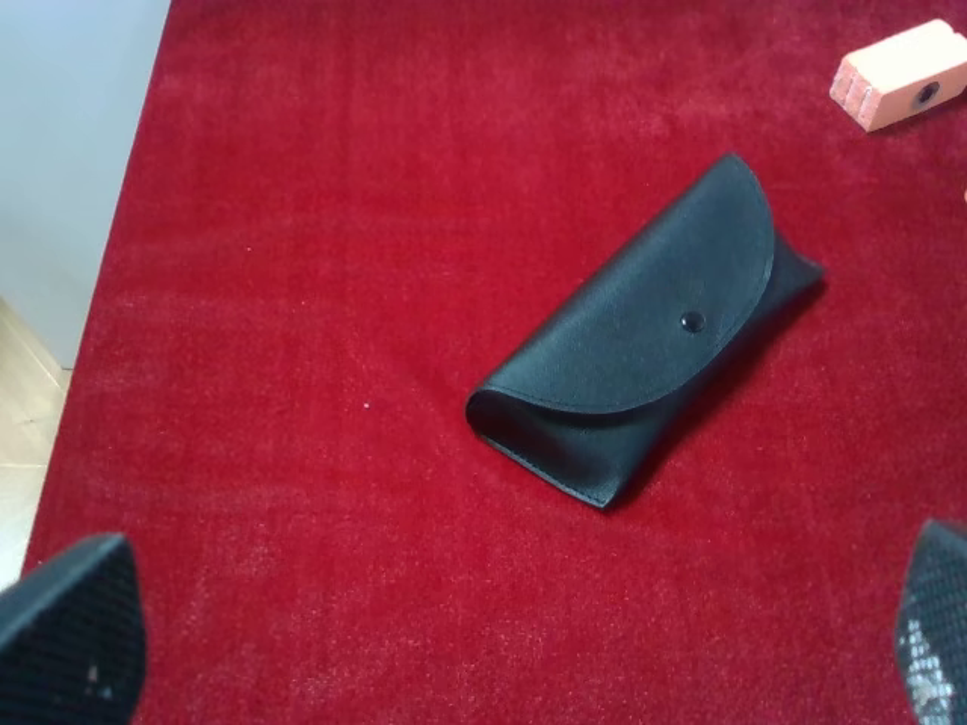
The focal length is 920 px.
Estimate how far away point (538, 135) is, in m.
0.487
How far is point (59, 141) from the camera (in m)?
0.829
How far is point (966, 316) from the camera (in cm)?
42.2
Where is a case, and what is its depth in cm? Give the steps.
Pixel: (648, 339)
Endpoints: (524, 466), (771, 219)
Span in the image = sqrt((771 - 524)**2 + (466 - 219)**2) = 349 px
Real span ~ 15.6 cm
Distance from the camera = focal length * real span / span in the image = 920 * 15.6 / 349 = 41.1 cm
